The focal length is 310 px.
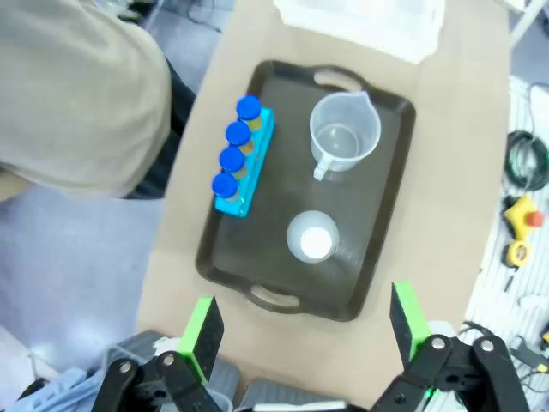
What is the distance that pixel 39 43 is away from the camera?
0.261m

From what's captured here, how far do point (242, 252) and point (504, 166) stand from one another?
2.107 ft

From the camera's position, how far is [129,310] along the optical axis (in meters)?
1.506

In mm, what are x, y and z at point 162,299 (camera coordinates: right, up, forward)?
(-213, -164, 541)

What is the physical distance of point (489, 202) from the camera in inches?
19.34

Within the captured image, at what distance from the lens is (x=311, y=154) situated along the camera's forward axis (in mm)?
516

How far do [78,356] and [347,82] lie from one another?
205.8 centimetres

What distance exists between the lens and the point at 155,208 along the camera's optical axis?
59.58 inches

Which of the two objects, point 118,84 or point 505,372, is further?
point 118,84

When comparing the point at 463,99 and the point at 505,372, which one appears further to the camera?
the point at 463,99

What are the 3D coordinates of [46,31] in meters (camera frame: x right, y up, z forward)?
(-0.286, 0.223, 0.262)

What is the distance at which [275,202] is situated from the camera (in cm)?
52.1

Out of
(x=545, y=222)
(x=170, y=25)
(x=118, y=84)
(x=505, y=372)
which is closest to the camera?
(x=505, y=372)

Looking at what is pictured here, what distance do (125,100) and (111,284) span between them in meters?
1.378

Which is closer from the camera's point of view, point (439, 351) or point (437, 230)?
point (439, 351)

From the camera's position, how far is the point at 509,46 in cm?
48.3

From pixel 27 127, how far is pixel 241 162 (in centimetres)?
30.9

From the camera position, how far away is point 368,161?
1.667ft

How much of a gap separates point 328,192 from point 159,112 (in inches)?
13.92

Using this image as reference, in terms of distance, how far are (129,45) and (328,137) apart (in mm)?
384

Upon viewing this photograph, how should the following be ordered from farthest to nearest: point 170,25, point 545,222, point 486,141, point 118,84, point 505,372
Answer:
point 170,25
point 545,222
point 486,141
point 118,84
point 505,372

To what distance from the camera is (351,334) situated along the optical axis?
510 millimetres

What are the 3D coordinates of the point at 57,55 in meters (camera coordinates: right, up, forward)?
(-0.286, 0.204, 0.299)
